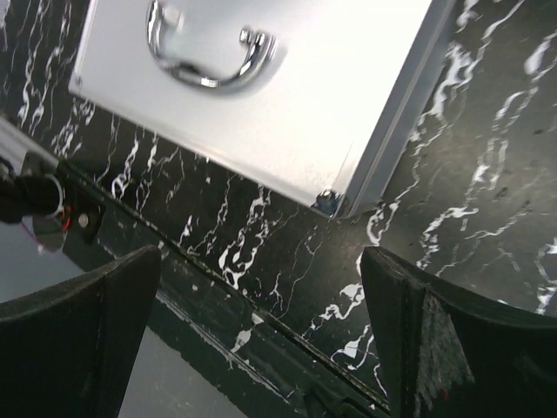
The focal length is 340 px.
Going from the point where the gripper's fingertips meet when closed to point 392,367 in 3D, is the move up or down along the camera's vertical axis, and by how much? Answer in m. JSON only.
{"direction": "down", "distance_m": 0.034}

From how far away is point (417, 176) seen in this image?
0.324m

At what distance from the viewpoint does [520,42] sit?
28.5 centimetres

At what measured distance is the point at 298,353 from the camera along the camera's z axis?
0.386 m

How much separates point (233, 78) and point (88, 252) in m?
0.432

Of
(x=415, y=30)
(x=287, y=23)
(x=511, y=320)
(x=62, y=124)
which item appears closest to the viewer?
(x=511, y=320)

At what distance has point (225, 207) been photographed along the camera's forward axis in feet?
1.358

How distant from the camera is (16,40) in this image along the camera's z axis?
566 millimetres

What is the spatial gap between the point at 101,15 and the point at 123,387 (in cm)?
27.3

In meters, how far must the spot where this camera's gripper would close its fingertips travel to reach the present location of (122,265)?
0.058

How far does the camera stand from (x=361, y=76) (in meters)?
0.185

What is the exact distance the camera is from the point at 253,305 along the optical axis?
1.339 feet

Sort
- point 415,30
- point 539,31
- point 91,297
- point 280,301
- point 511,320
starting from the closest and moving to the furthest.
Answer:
point 511,320 < point 91,297 < point 415,30 < point 539,31 < point 280,301

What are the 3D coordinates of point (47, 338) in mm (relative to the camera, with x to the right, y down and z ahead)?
(-49, 27, 72)

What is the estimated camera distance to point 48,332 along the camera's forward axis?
0.237 feet

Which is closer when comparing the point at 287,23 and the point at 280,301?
the point at 287,23

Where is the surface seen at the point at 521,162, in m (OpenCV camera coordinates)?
(0.207, -0.043, 0.289)

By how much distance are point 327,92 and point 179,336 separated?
384 mm

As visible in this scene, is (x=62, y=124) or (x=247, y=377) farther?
(x=62, y=124)

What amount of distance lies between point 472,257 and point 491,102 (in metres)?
0.138

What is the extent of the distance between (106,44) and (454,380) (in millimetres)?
304

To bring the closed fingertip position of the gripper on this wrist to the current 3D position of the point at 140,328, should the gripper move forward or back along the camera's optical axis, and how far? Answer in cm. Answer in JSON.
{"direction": "back", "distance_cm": 2.6}

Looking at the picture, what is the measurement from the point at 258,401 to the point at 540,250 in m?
0.335

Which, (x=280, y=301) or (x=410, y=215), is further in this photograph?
(x=280, y=301)

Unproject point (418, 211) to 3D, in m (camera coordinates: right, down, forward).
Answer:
(0.132, -0.001, 0.325)

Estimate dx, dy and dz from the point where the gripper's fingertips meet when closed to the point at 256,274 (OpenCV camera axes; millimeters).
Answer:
(-19, 56, 252)

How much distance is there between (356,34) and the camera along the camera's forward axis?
0.185 m
